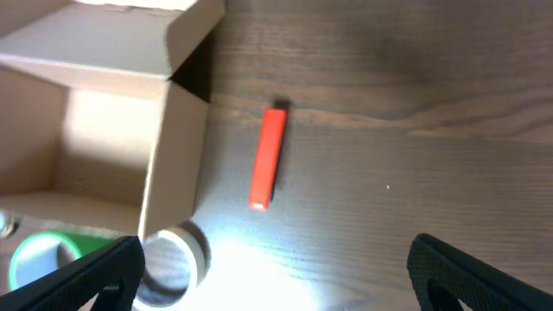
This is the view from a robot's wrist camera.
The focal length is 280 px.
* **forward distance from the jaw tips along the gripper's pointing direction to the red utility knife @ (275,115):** 203 mm.
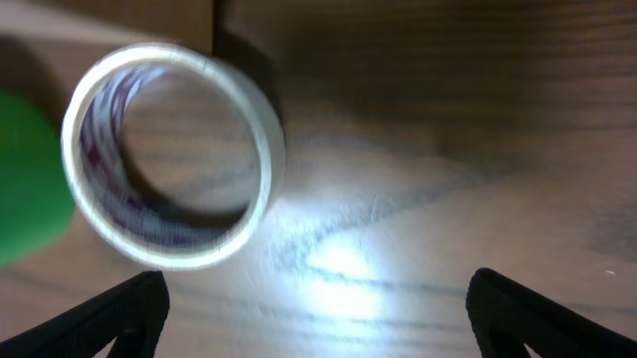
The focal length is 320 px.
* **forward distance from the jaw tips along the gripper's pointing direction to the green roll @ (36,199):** 55 mm.
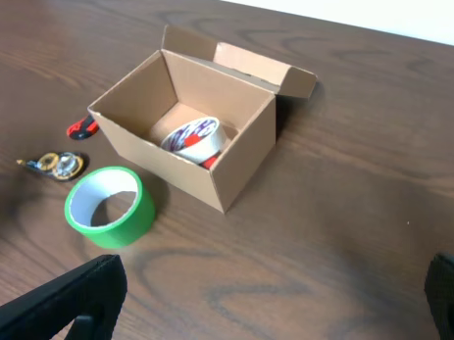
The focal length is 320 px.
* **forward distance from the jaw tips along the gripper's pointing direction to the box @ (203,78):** 379 mm.
